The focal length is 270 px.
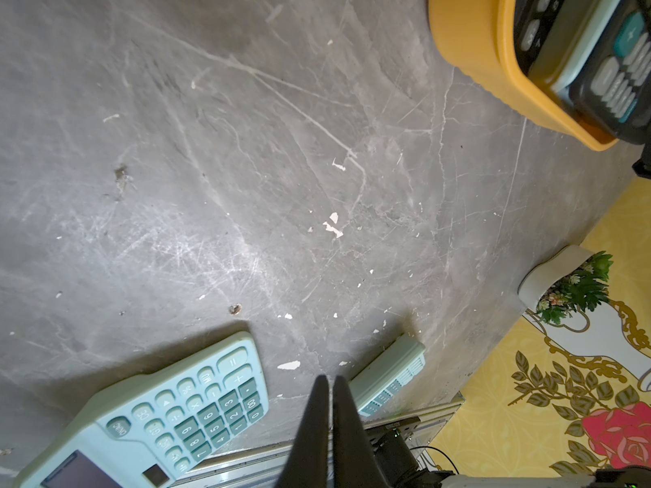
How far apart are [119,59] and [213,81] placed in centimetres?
3.9

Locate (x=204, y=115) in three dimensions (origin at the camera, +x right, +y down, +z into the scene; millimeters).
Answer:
(-64, -64, 143)

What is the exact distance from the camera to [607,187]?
474 millimetres

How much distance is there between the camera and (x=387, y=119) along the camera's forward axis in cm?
19.6

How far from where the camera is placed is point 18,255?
136 mm

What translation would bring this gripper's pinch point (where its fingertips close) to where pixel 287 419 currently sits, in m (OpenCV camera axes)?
(-0.047, 0.153, 0.242)

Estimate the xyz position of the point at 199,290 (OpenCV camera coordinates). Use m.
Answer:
(-0.088, 0.030, 0.193)

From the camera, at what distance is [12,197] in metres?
0.12

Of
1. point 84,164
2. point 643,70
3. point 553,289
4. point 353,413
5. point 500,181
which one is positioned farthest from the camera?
point 553,289

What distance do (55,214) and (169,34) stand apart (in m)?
0.10

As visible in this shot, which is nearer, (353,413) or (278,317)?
(353,413)

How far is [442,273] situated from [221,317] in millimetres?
265

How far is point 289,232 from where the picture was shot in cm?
20.5

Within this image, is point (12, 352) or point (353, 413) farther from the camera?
point (12, 352)

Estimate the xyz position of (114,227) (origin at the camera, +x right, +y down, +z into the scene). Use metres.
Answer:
(-0.115, -0.008, 0.149)

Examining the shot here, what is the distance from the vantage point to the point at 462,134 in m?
0.24

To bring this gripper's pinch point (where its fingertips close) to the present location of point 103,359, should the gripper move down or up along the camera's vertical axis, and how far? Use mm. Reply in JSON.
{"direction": "down", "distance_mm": 24}

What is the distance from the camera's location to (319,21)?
14.5 centimetres

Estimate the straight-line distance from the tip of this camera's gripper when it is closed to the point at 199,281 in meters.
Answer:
0.13

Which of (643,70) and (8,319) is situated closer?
(8,319)

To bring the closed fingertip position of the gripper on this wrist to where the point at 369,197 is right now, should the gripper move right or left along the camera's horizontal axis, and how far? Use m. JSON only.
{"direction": "right", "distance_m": 0.036}

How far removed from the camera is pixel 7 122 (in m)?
0.11

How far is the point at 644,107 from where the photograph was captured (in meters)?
0.21

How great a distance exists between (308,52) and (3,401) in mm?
266

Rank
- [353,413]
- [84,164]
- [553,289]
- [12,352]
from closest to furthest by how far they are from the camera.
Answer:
[353,413] < [84,164] < [12,352] < [553,289]

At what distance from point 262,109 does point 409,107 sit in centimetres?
11.1

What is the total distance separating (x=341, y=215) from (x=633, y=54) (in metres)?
0.21
